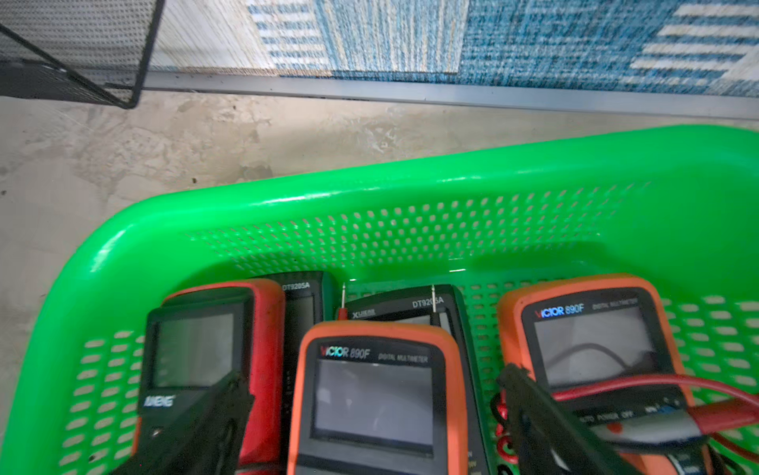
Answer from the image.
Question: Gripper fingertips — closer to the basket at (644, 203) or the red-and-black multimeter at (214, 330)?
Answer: The red-and-black multimeter.

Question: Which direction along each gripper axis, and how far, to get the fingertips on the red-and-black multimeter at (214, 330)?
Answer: Left: 0.091 m, down: 0.024 m, forward: 0.049 m.

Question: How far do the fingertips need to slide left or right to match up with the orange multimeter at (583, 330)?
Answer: Right: 0.111 m.

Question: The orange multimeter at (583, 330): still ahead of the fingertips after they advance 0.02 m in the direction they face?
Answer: Yes.

